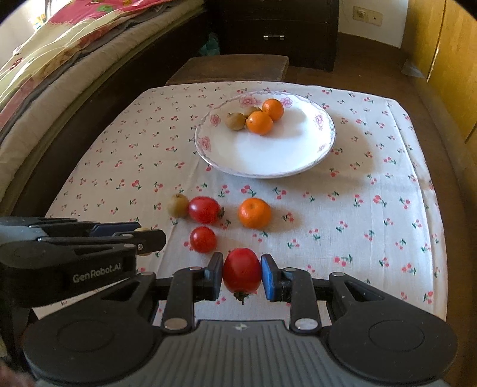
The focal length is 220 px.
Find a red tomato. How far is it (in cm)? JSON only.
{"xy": [242, 272], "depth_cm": 12.3}
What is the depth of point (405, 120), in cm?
29.3
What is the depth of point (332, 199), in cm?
24.3
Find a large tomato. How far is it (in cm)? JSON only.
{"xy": [204, 210], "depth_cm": 23.1}
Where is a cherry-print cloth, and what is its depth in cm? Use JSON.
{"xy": [361, 214], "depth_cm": 22.7}
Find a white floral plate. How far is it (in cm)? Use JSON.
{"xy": [300, 139], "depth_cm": 29.1}
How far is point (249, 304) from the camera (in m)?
0.20
